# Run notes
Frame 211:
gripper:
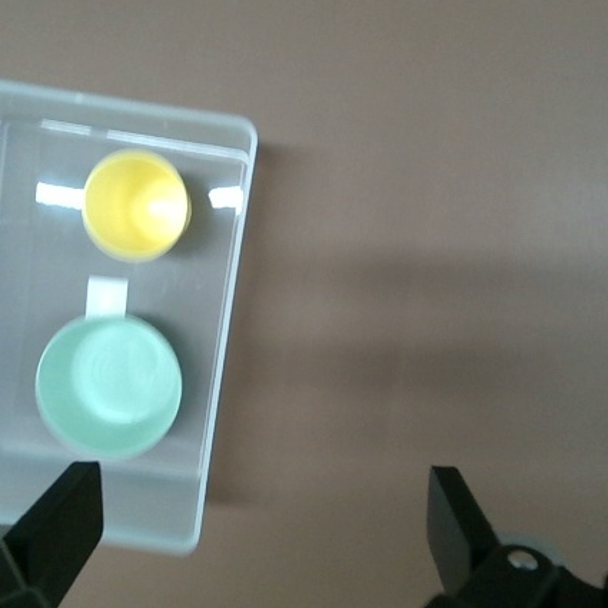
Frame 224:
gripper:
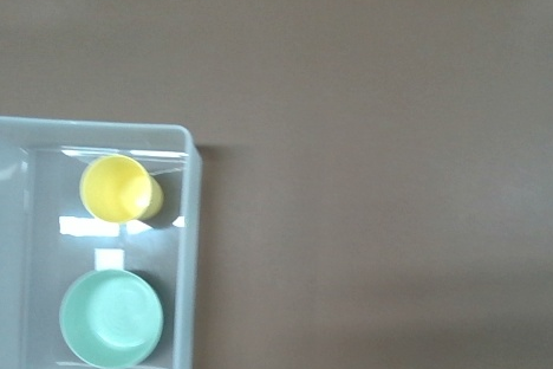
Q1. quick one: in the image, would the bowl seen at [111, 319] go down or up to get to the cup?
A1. up

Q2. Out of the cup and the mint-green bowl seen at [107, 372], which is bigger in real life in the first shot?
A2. the mint-green bowl

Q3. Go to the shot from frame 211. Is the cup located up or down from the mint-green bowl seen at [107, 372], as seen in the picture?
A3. up

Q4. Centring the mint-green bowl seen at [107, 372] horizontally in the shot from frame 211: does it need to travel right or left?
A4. right

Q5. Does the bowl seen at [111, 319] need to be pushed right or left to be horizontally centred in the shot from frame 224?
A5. right

